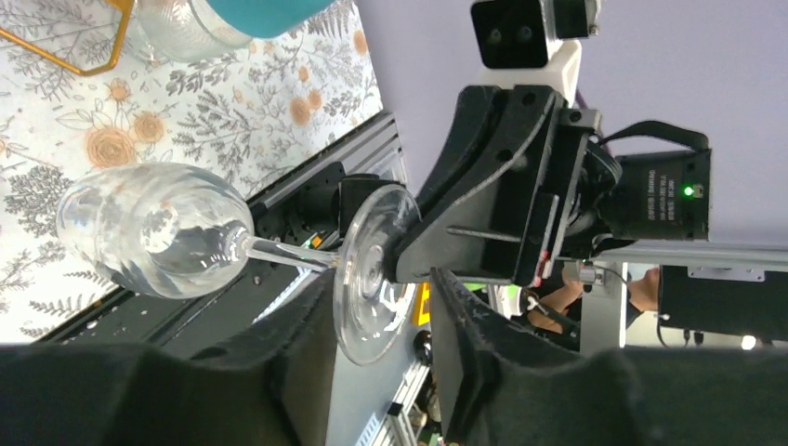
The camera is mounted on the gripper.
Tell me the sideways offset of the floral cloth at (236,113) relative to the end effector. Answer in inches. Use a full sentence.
The left/right displacement of the floral cloth at (236,113) relative to the tool tip is 7.4 in left.
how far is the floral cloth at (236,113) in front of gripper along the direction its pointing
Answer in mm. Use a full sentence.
The gripper's remaining advance to be level with the floral cloth at (236,113) is 323 mm.
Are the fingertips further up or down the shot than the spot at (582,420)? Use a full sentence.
In the shot, the fingertips appear further up.
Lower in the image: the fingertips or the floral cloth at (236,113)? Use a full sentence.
In the image, the fingertips appear lower than the floral cloth at (236,113).
